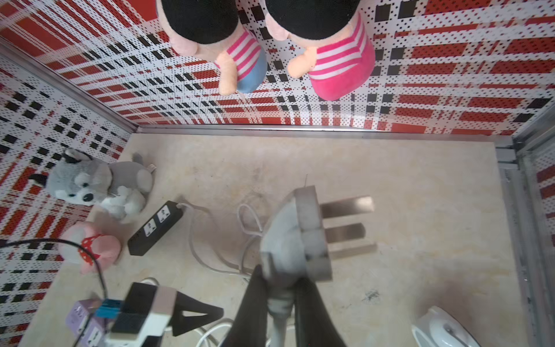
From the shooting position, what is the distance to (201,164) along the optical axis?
605mm

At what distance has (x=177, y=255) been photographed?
508 mm

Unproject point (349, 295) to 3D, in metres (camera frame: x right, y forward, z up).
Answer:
(0.129, 0.359, -0.215)

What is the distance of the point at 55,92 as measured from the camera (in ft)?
2.065

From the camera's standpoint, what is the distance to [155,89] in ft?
1.951

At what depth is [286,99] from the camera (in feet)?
1.675

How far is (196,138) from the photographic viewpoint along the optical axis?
0.662m

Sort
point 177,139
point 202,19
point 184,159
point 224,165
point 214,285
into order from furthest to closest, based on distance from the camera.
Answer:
point 177,139 → point 184,159 → point 224,165 → point 214,285 → point 202,19

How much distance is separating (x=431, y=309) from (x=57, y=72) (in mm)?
1084

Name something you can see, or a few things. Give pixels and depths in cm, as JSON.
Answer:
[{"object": "black power strip", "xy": [155, 228], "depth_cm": 53.0}]

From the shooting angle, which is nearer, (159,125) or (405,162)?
(405,162)

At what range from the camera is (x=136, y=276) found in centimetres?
52.3

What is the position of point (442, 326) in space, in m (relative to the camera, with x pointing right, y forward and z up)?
(0.201, 0.240, -0.179)

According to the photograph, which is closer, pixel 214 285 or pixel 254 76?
pixel 254 76

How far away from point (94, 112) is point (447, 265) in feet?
3.649

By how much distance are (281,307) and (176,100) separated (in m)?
0.696

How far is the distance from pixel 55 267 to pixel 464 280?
1.124 metres

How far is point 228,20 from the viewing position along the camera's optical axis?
25.3 cm
